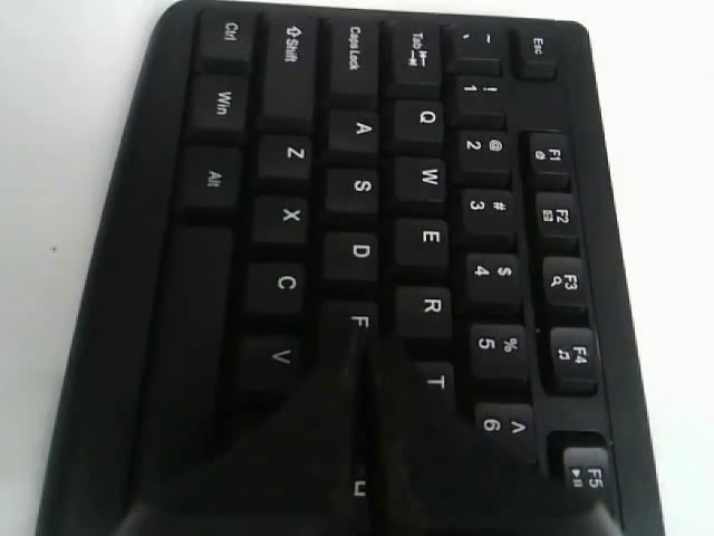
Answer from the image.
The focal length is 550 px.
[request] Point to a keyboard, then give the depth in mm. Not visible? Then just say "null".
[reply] (x=291, y=168), 151 mm
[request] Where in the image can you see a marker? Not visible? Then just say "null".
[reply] null
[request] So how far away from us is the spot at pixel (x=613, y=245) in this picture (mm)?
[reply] 154 mm
